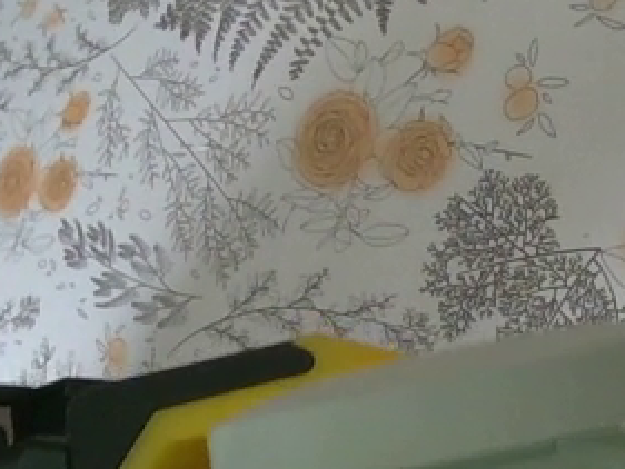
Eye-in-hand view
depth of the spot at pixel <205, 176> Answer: about 38.4 centimeters
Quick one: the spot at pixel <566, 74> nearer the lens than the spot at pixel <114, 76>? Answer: yes
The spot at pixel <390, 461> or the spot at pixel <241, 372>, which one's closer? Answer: the spot at pixel <390, 461>
